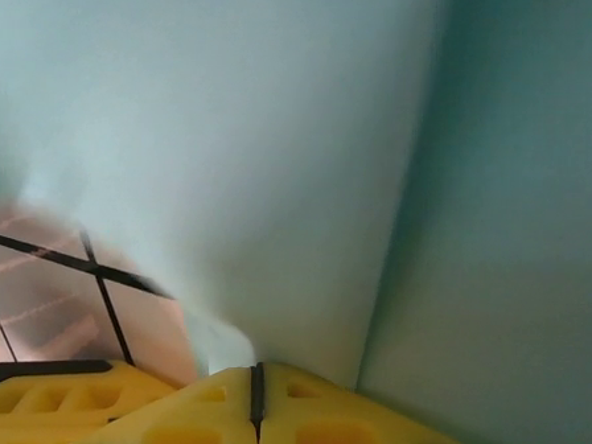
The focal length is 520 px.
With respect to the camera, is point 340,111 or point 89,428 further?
point 89,428

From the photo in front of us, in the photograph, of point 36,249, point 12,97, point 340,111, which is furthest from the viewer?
point 36,249

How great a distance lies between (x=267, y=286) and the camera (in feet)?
0.28

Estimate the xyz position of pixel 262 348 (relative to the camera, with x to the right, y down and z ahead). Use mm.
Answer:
(-6, 23, 94)

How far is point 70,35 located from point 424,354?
7.9 centimetres

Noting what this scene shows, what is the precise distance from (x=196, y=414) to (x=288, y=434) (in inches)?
0.53

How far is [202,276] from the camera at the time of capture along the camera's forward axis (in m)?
0.10

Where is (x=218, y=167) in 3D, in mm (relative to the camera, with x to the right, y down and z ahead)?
(-12, -9, 80)

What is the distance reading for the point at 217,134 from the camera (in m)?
0.08

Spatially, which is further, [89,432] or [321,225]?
[89,432]

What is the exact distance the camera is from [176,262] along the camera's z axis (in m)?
0.10

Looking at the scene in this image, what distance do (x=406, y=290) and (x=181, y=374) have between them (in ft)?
0.23

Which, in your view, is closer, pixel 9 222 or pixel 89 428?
pixel 89 428

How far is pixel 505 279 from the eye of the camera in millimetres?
60

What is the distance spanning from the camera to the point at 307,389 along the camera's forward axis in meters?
0.08

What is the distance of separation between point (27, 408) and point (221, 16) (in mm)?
99

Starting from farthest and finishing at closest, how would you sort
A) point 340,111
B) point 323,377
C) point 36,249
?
point 36,249 > point 323,377 > point 340,111

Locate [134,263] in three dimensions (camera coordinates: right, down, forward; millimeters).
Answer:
(-35, 9, 110)

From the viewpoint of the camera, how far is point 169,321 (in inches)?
4.39

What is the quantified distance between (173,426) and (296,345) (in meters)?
0.03

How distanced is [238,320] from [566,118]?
2.52 inches

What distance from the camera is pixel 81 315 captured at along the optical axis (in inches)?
5.57

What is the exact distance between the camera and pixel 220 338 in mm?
102
